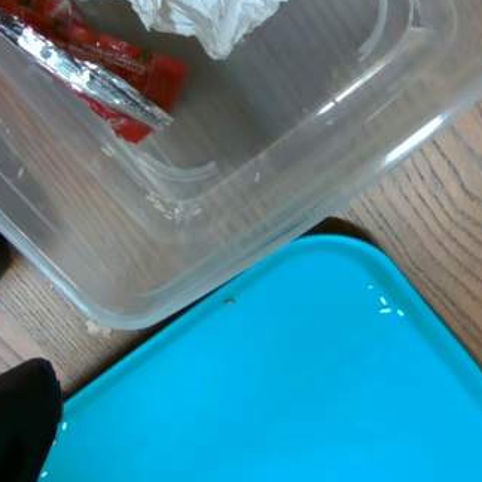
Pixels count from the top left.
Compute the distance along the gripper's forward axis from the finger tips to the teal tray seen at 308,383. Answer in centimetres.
15.1

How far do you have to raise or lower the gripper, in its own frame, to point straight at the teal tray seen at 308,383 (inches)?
6.0 down

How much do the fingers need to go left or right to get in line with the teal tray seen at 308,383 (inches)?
0.4 right

